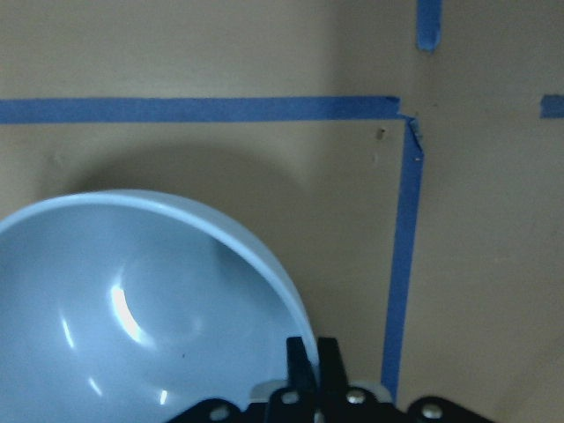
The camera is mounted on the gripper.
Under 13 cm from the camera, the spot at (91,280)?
nope
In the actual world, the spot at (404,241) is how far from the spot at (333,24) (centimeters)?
10.3 cm
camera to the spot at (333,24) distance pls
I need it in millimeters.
Its depth is about 166 mm.
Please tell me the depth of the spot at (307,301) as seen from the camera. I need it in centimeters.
Looks like 20.4 cm.
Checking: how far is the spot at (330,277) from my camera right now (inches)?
Maybe 7.9 in.
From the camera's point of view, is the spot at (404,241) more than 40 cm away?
nope
